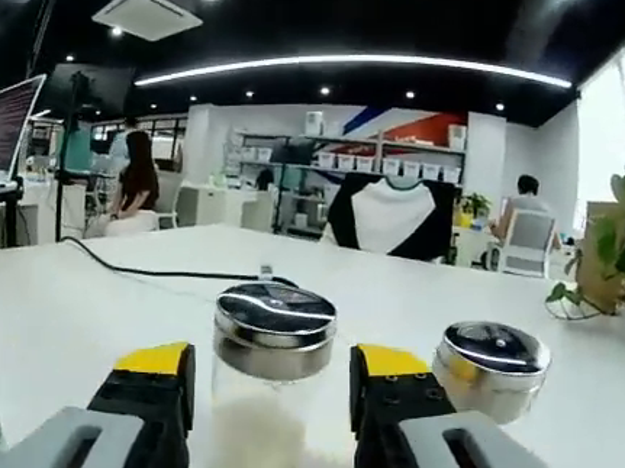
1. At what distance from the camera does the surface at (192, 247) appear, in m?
It's roughly 0.668 m from the lens.
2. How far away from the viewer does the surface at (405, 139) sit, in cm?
The camera is 459.9 cm from the surface at (405, 139).
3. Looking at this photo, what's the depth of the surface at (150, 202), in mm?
Estimated at 2024 mm.
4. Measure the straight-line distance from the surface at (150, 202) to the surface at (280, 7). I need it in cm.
They're about 247.6 cm apart.
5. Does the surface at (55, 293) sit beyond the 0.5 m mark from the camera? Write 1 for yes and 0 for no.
0
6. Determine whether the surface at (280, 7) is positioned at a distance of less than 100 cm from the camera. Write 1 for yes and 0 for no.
0
